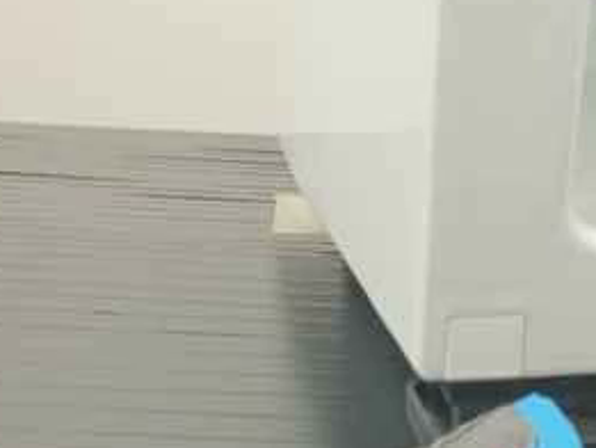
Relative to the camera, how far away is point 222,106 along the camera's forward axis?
0.933m

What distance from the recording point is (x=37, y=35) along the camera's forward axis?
931 mm

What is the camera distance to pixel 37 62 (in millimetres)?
937

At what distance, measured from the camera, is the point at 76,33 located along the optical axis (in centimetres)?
92.7

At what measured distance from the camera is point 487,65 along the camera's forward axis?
0.225m

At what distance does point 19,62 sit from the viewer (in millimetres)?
939

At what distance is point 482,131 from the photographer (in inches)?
9.00
